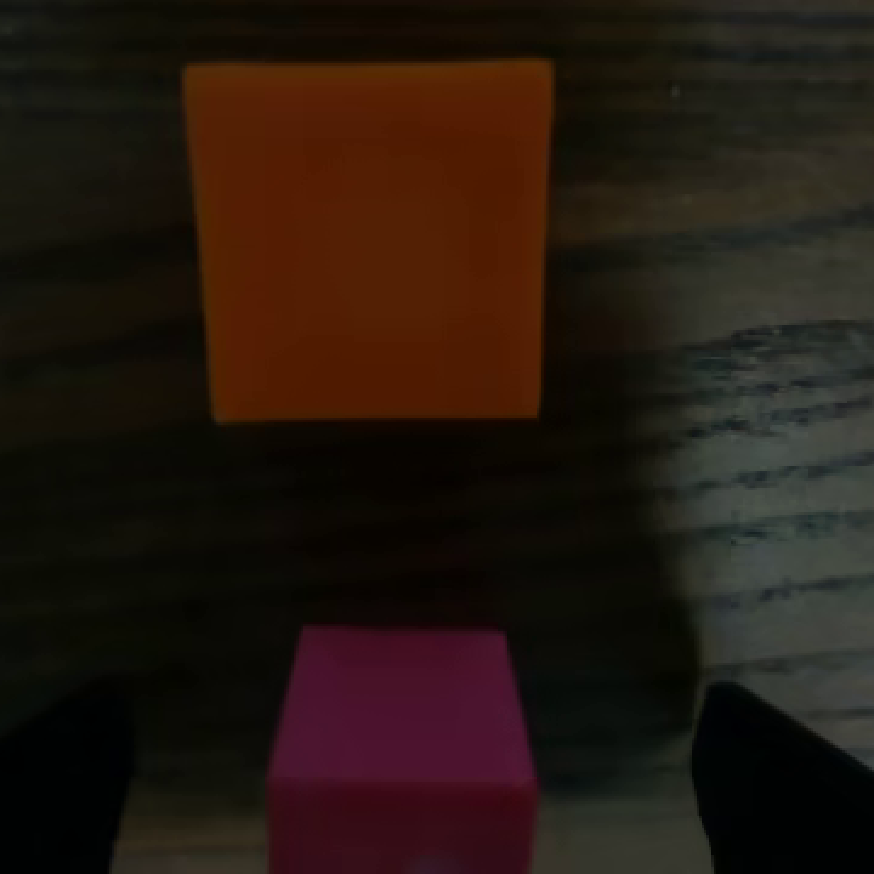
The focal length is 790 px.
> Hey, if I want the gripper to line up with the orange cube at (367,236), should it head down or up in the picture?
up
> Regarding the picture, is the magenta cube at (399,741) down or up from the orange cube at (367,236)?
down
